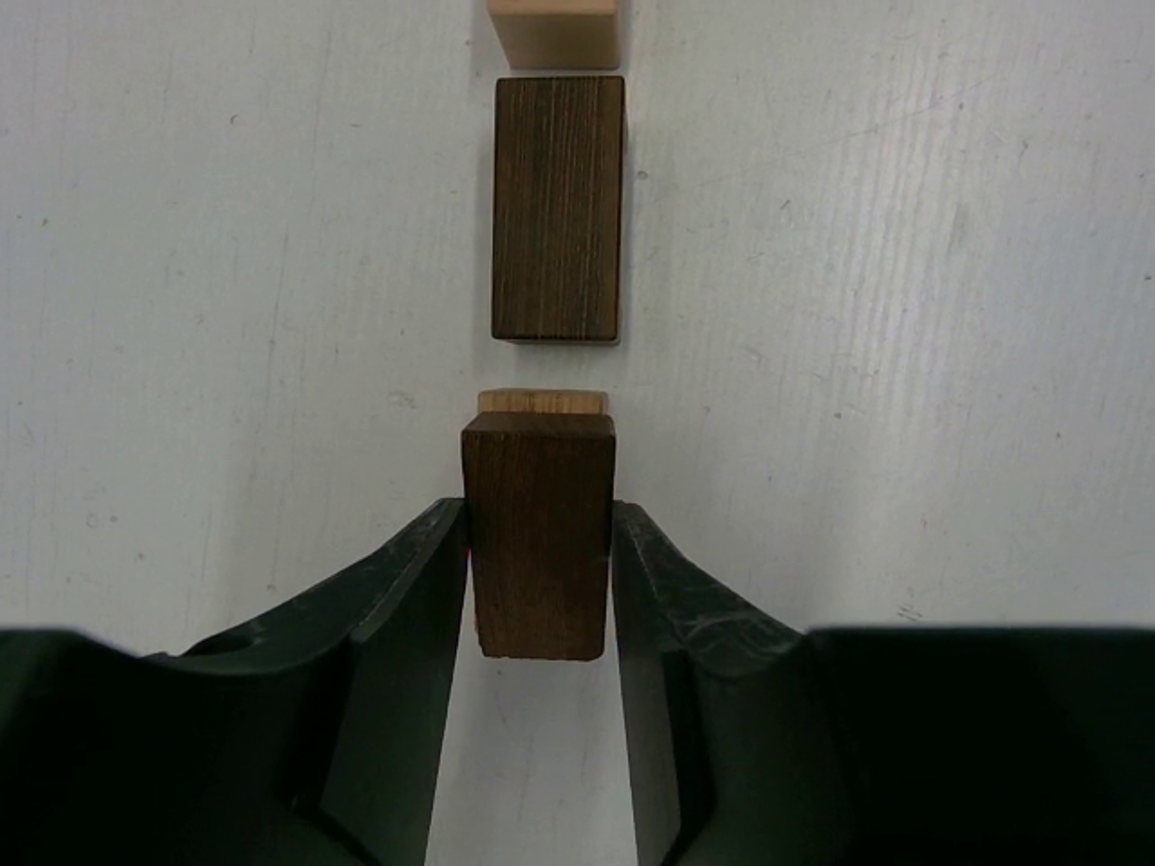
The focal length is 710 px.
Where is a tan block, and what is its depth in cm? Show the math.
Location: (536, 403)
Opposite edges: (479, 400), (607, 403)
Size in the image = sqrt((607 - 479)^2 + (403 - 400)^2) = 128 px
Physical size: about 3.0 cm
Distance from the camera = focal length * physical size / size in the image = 710 * 3.0 / 128 = 16.6 cm
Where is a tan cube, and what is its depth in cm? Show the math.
Location: (556, 27)
Opposite edges: (498, 35), (621, 35)
Size in the image = 621 - 498 = 123 px
Physical size: about 3.0 cm
Distance from the camera = focal length * physical size / size in the image = 710 * 3.0 / 123 = 17.3 cm
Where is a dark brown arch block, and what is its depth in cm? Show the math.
Location: (556, 206)
Opposite edges: (555, 341), (560, 76)
Size in the image = sqrt((560 - 555)^2 + (341 - 76)^2) = 265 px
Physical size: about 6.0 cm
Distance from the camera = focal length * physical size / size in the image = 710 * 6.0 / 265 = 16.1 cm
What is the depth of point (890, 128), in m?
0.181
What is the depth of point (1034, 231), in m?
0.179
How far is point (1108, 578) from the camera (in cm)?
18.4
